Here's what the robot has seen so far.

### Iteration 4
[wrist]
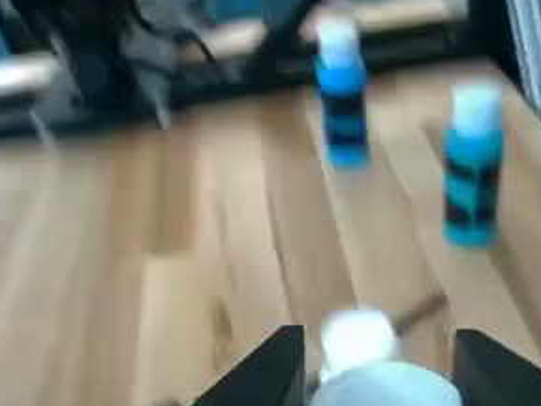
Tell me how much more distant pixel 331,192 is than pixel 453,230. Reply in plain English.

Around 72 mm deeper.

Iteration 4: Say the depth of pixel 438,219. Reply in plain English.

About 407 mm.


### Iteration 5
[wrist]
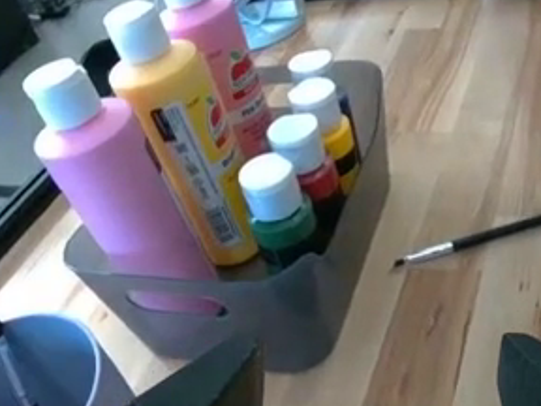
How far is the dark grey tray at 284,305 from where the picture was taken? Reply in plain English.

Roughly 286 mm.

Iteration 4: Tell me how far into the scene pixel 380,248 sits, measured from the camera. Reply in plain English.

I'd say 393 mm.


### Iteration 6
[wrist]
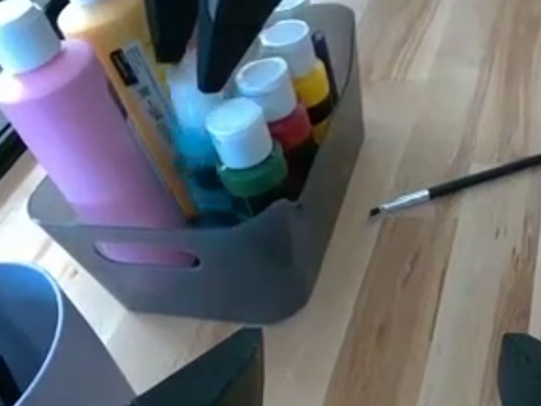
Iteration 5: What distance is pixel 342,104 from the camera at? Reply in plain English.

I'd estimate 376 mm.

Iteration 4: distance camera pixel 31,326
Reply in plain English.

Estimated at 389 mm.


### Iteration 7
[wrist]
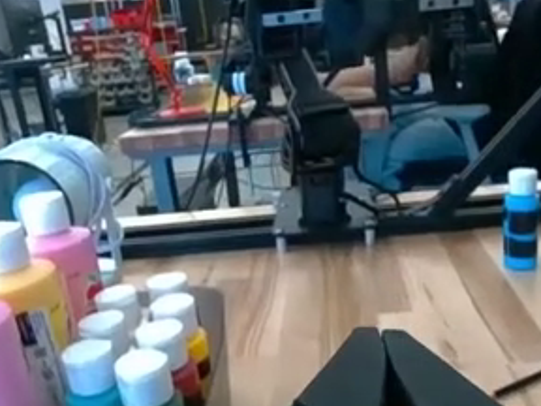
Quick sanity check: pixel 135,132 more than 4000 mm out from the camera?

nope

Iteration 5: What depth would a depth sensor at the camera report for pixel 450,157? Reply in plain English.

Approximately 428 mm.

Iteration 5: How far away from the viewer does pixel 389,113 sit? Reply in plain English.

Estimated at 493 mm.

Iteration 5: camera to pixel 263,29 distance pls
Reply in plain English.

Pixel 263,29 sits about 663 mm away.

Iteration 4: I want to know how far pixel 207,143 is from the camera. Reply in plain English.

About 535 mm.

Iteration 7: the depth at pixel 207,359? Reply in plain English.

Somewhere near 386 mm.

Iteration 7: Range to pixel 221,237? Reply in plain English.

It's about 765 mm away.

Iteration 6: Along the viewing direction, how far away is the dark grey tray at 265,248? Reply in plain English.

I'd say 282 mm.

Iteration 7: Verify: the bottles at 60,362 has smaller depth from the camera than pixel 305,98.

yep

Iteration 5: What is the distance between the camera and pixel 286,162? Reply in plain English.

Roughly 293 mm from the viewpoint.

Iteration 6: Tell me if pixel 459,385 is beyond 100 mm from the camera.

yep

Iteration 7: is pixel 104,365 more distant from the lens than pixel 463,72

nope

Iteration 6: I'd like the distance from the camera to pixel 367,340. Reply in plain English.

297 mm, roughly.

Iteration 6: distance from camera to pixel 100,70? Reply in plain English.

Maybe 293 mm.

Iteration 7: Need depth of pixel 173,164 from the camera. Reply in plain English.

Estimated at 1943 mm.

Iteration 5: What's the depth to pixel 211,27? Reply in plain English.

Roughly 367 mm from the viewpoint.

